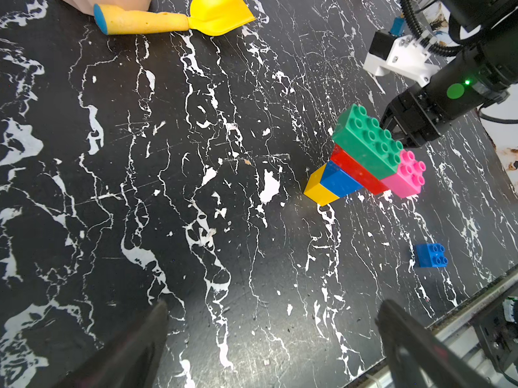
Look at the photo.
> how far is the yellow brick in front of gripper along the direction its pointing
7.1 inches
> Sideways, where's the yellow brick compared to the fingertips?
2.0 inches right
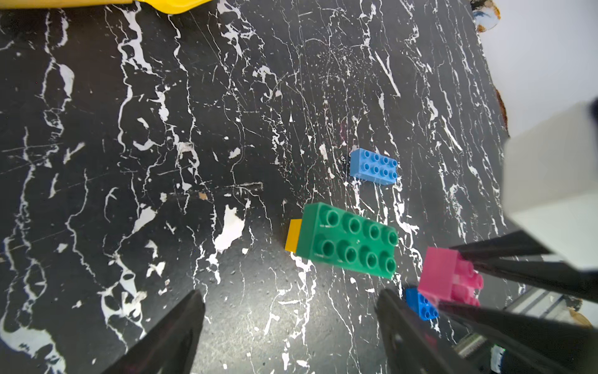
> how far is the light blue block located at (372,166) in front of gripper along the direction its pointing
7.5 inches
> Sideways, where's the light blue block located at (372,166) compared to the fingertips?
4.1 inches right
